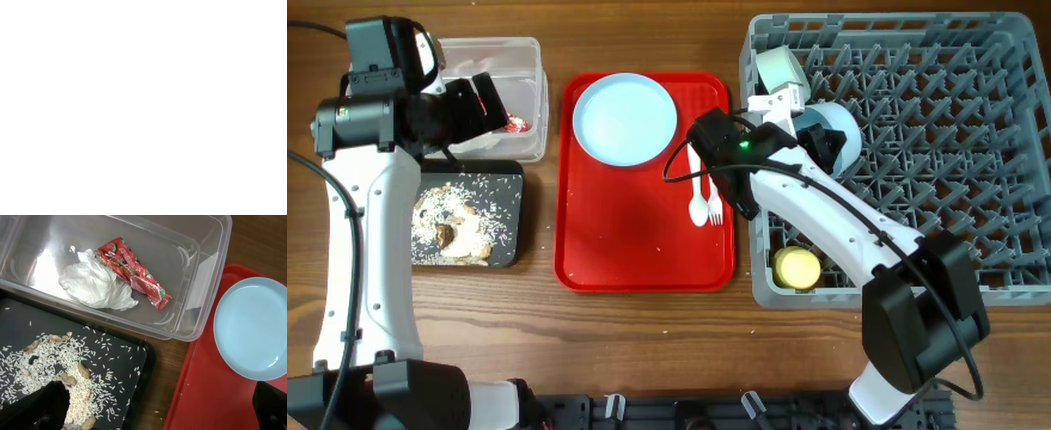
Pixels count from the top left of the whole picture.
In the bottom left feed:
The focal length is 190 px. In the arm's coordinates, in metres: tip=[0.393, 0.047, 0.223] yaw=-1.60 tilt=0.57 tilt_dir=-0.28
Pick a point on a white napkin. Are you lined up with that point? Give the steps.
White napkin: pixel (98, 287)
Spot straight below the gripper: (139, 356)
Offset right in the image: about -0.062 m
Offset up in the image: about 0.102 m
Image right, in the arm's axes = (cos(yaw), sin(yaw)) = (cos(-1.60), sin(-1.60)) = (-0.029, -1.000)
Image up, in the arm's axes = (-sin(yaw), cos(yaw)) = (1.000, -0.029)
Move = offset right * image right + offset up * image up = -0.062 * (-0.029, -1.000) + 0.102 * (1.000, -0.029) = (0.104, 0.059) m
Target = tip + move = (0.393, 0.047) + (0.104, 0.059) = (0.497, 0.106) m
Distance to move = sqrt(0.104^2 + 0.059^2) = 0.120 m
Lined up (within 0.02 m)? 0.120 >= 0.02, so no
